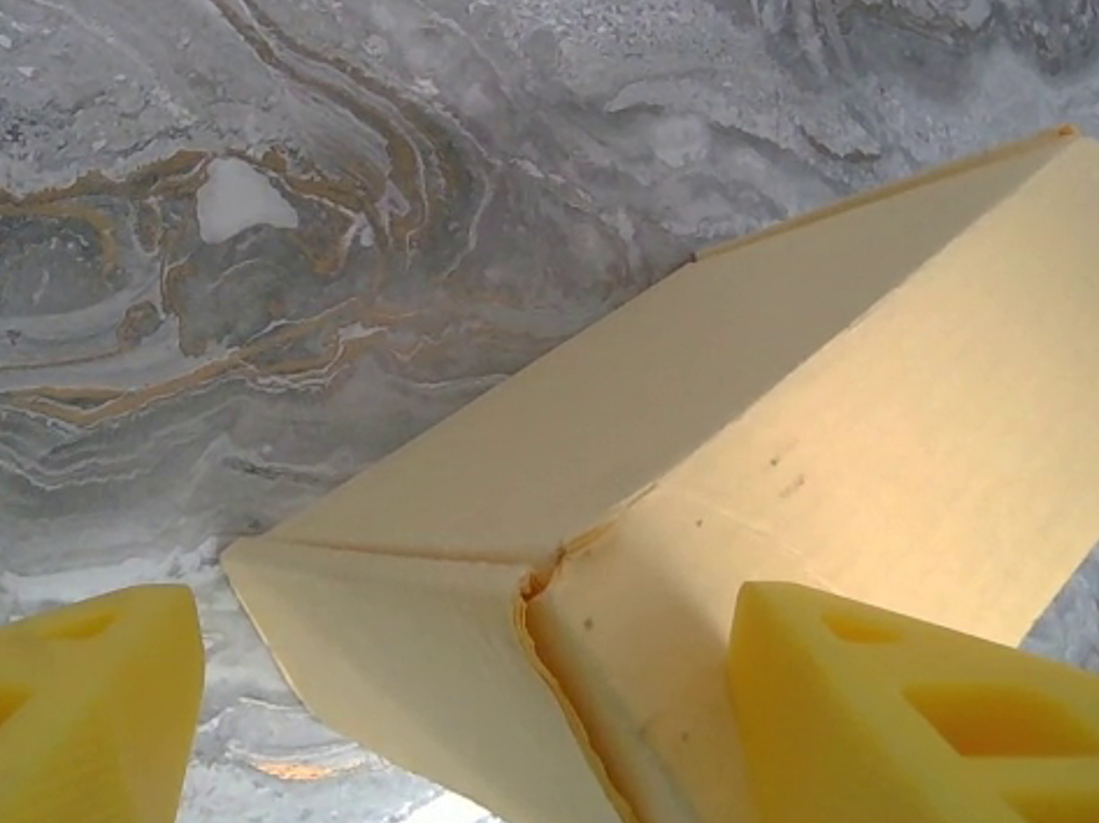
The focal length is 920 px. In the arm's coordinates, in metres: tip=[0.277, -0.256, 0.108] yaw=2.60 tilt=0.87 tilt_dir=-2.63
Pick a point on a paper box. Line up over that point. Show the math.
Paper box: at (895, 401)
Where the gripper would land: (463, 635)
Offset right in the picture ≈ 0.058 m
Offset up in the picture ≈ 0.027 m
Picture right, in the arm's axes = (cos(yaw), sin(yaw)) = (cos(2.60), sin(2.60)) = (-0.857, 0.516)
Picture up, in the arm's axes = (-sin(yaw), cos(yaw)) = (-0.516, -0.857)
Move = offset right × picture right + offset up × picture up = 0.058 × (-0.857, 0.516) + 0.027 × (-0.516, -0.857) = (-0.064, 0.007) m
Target = tip + move = (0.277, -0.256) + (-0.064, 0.007) = (0.213, -0.249) m
Distance to move = √((-0.064)² + 0.007²) = 0.064 m
Lined up before moving (within 0.02 m)? 0.064 ≥ 0.02, so no
